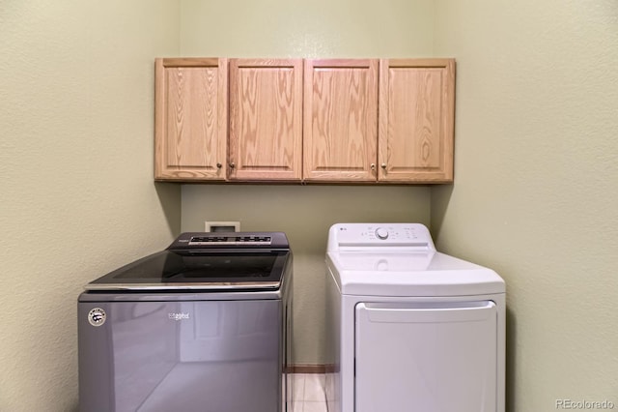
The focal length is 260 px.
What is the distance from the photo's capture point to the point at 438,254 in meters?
1.40

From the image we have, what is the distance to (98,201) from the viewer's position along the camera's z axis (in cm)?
106

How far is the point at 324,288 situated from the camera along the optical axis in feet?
5.74

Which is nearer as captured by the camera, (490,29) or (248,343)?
(248,343)

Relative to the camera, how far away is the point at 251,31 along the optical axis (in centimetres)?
175

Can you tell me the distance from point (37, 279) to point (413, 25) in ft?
7.59

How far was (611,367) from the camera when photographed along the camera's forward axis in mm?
674

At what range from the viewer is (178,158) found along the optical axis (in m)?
1.46

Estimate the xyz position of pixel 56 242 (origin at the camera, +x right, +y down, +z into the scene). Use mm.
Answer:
(-858, 123, 892)

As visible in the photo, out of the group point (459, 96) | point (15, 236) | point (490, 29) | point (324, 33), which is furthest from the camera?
point (324, 33)

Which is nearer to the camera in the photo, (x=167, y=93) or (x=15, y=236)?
(x=15, y=236)

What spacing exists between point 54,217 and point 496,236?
165cm

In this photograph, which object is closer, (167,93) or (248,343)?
(248,343)

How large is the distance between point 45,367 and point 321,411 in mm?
1222

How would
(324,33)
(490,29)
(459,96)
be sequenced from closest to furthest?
(490,29)
(459,96)
(324,33)

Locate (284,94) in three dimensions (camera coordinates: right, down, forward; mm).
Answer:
(-136, -616, 1450)

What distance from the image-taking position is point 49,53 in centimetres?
87

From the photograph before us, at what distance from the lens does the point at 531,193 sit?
35.4 inches

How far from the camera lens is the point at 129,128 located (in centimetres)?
126

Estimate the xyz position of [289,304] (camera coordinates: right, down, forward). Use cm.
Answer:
(-10, 48, 127)

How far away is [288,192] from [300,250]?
406 mm

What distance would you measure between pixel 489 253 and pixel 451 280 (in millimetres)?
385

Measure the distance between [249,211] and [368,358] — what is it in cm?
120
